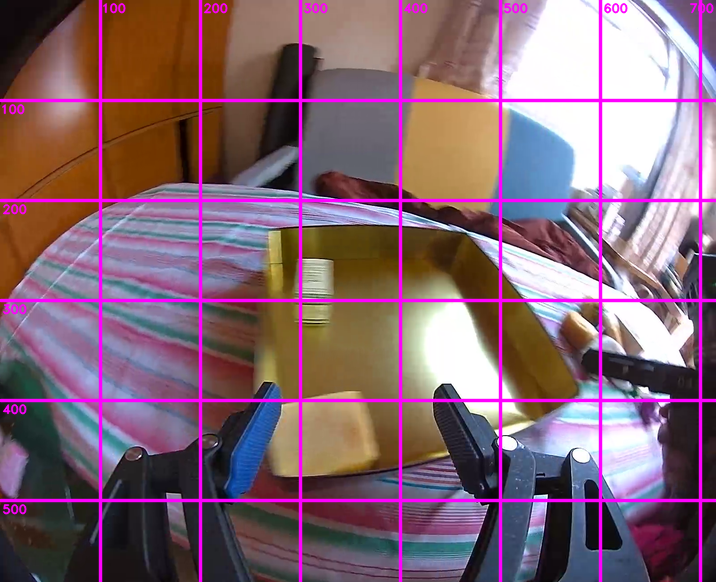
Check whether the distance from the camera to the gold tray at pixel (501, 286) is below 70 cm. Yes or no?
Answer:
yes
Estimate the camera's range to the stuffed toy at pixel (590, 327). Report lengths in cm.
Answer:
30.2 cm
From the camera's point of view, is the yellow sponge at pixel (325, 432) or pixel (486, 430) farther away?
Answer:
the yellow sponge at pixel (325, 432)
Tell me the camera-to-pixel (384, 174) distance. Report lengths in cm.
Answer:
92.6 cm
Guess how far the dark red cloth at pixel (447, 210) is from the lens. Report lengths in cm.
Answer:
54.1 cm
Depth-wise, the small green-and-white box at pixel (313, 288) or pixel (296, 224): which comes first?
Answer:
the small green-and-white box at pixel (313, 288)
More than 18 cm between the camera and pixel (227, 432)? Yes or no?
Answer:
no
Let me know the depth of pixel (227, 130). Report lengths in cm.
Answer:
107.5 cm
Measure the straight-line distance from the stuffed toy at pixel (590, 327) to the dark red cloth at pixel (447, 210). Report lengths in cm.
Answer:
37.5 cm
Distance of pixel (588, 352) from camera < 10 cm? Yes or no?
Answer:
no
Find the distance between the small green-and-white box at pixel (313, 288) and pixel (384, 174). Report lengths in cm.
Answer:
82.8 cm
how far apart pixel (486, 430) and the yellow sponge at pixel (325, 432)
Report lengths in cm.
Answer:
11.8 cm
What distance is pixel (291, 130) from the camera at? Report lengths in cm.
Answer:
91.5 cm
